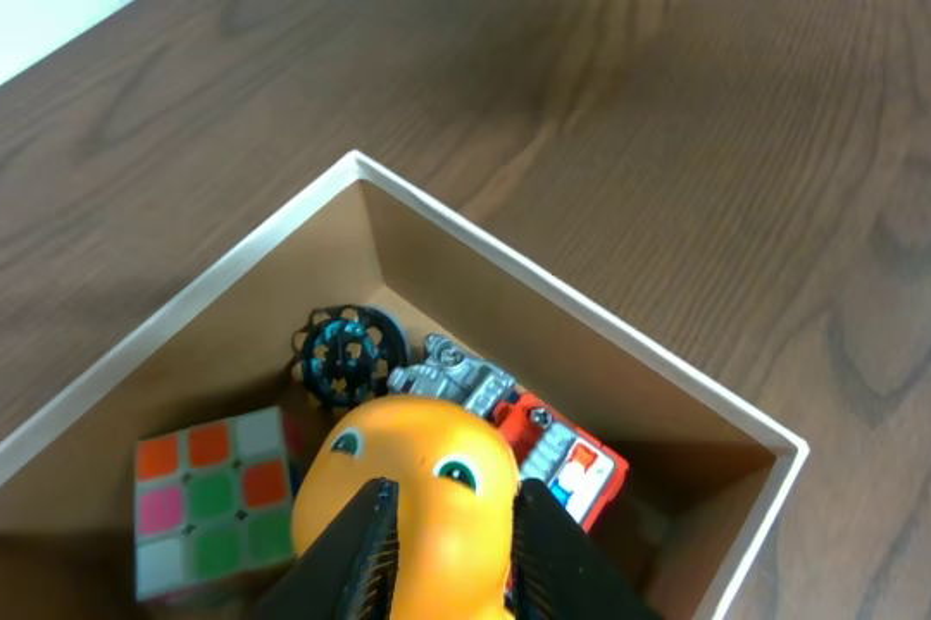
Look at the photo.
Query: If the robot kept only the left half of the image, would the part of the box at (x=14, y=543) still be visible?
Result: yes
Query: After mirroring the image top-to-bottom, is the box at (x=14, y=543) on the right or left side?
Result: left
